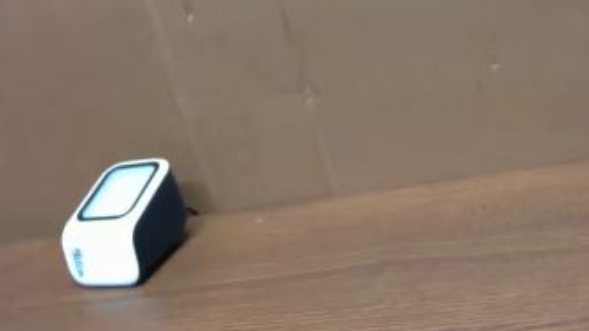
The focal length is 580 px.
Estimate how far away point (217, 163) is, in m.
0.669
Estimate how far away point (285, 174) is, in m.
0.658
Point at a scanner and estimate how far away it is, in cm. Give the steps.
Position in the image: (124, 224)
Endpoints: (72, 278), (175, 175)
Size in the image = √((175 − 72)² + (278 − 175)²) = 146 px
Real size ≈ 14.4 cm
Depth = focal length × real size / size in the image = 580 × 14.4 / 146 = 57.2 cm
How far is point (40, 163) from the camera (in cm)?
71.7
